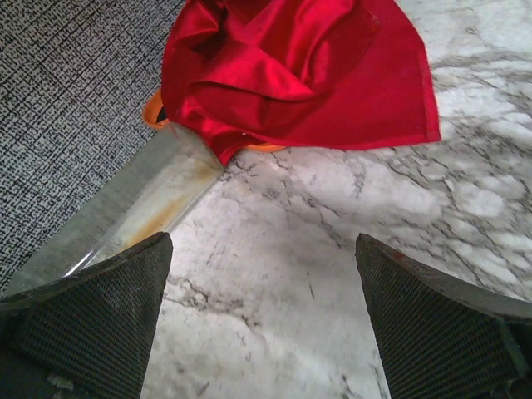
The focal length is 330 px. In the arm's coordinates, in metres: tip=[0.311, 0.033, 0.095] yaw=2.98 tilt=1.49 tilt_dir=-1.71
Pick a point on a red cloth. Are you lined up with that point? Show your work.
Red cloth: at (329, 74)
Going straight down, the gripper lands at: (299, 300)
Gap right in the picture ≈ 0.048 m
Gap up in the picture ≈ 0.178 m
Picture right, in the arm's axes = (cos(yaw), sin(yaw)) = (cos(2.98), sin(2.98)) = (-0.987, 0.161)
Picture up, in the arm's axes = (-sin(yaw), cos(yaw)) = (-0.161, -0.987)
Move = gap right × picture right + gap up × picture up = 0.048 × (-0.987, 0.161) + 0.178 × (-0.161, -0.987) = (-0.076, -0.168) m
Goal = tip + move = (0.311, 0.033) + (-0.076, -0.168) = (0.235, -0.135) m
Length of the move = √((-0.076)² + (-0.168)²) = 0.184 m
Lined up (within 0.02 m)? 0.184 ≥ 0.02, so no
